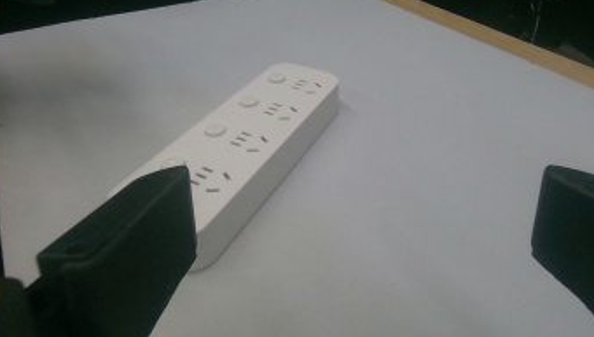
1. From this vantage point, how far off is the strip located at (241,152)?
a. 0.144 meters b. 0.259 meters c. 0.466 meters
b.
2. Based on this photo, what's the distance between the strip located at (241,152) and pixel (200,292)?
a. 0.091 meters b. 0.055 meters c. 0.020 meters d. 0.033 meters
a.
3. At what distance from the camera does pixel (96,74) appear?
a. 1.852 meters b. 0.870 meters c. 0.409 meters
c.
4. Need to know if pixel (200,292) is further from the camera than pixel (252,58).
a. Yes b. No
b.
5. Find the distance between pixel (552,110) and pixel (252,58).
a. 0.677 meters b. 0.319 meters
b.
6. camera to pixel (552,110) longer than camera to pixel (523,313)?
a. Yes b. No
a.
7. Along the viewing direction, how far away is pixel (479,128)?
a. 0.714 meters b. 0.331 meters
b.
8. What's the depth to pixel (81,60)?
a. 0.096 meters b. 0.158 meters c. 0.433 meters d. 0.262 meters
c.
